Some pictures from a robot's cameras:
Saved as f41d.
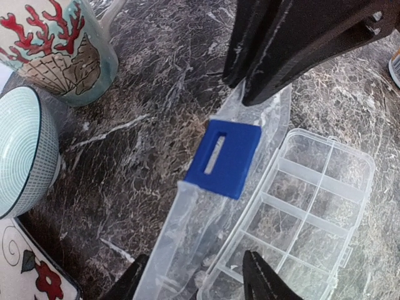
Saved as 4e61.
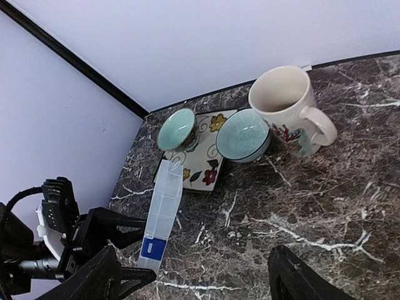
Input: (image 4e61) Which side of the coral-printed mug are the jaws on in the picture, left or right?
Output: left
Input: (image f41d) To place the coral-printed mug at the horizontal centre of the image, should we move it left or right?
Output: right
